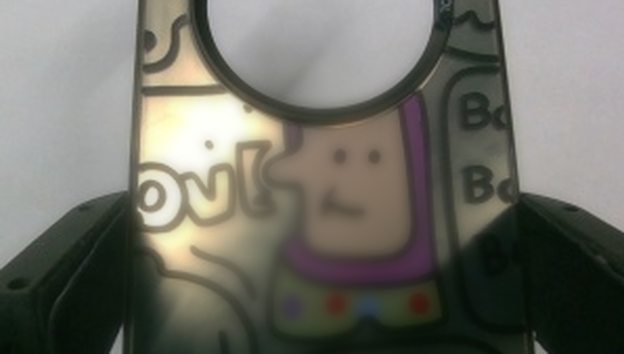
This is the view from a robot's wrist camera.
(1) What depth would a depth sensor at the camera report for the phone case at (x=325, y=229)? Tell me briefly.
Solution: About 0.082 m.
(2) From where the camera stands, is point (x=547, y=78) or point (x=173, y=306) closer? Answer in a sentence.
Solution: That's point (x=173, y=306).
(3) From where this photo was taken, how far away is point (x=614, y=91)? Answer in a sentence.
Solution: Point (x=614, y=91) sits about 0.178 m away.
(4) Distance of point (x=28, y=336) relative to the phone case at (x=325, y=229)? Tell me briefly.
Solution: Around 0.048 m, point to point.
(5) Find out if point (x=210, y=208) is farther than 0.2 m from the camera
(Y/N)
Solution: N.
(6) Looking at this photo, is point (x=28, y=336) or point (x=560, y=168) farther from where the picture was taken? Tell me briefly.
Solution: Farther: point (x=560, y=168)
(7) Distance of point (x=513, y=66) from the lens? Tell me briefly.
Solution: 0.177 m or so.
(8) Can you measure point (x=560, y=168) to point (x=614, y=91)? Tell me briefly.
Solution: Estimated: 0.044 m.
